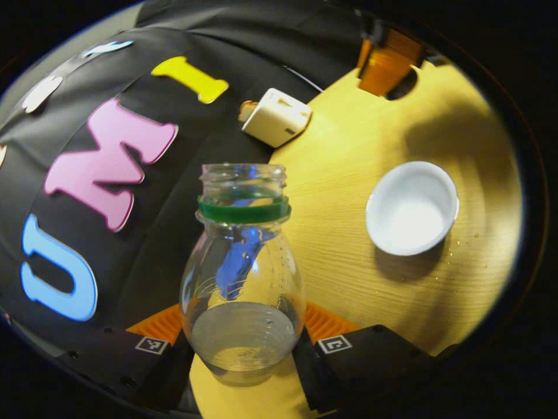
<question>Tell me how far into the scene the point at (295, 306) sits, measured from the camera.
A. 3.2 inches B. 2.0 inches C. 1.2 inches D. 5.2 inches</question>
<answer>A. 3.2 inches</answer>
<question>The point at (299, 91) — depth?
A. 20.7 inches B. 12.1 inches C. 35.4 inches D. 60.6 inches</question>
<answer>A. 20.7 inches</answer>
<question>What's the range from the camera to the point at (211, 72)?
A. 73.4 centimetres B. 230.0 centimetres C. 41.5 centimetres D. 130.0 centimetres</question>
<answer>C. 41.5 centimetres</answer>
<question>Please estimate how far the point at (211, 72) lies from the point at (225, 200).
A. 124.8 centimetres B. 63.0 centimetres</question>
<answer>B. 63.0 centimetres</answer>
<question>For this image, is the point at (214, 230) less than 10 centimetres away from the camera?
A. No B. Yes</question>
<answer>B. Yes</answer>
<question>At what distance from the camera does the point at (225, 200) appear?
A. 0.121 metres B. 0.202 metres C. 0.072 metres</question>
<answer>C. 0.072 metres</answer>
